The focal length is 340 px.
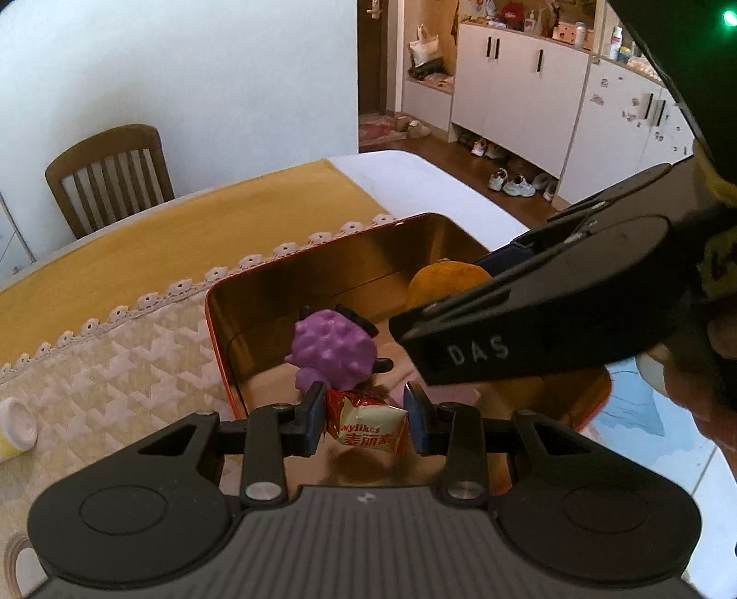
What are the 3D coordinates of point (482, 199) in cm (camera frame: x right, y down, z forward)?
(14.6, -13.4, 39.5)

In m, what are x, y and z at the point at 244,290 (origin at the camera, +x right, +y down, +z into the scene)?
(-0.077, -0.011, 0.213)

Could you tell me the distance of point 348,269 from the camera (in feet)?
0.82

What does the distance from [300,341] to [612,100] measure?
1886mm

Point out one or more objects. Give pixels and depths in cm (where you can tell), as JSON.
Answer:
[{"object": "red tin", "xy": [221, 350]}, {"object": "bumpy purple toy", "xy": [330, 353], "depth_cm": 18.3}]

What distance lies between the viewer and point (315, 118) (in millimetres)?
1062

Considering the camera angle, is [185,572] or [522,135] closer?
[185,572]

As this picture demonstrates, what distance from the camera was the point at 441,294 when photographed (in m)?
0.16

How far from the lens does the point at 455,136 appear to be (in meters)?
2.35

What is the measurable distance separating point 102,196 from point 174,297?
90.0 centimetres

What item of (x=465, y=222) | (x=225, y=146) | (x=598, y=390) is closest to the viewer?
(x=598, y=390)

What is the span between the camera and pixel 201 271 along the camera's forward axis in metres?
0.30

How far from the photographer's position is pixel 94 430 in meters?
0.19

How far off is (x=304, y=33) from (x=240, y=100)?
300 mm

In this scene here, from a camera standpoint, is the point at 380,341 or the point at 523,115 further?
the point at 523,115

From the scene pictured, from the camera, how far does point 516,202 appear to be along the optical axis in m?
1.80

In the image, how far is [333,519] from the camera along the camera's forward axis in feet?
0.17

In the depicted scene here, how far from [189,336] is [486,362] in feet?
0.78
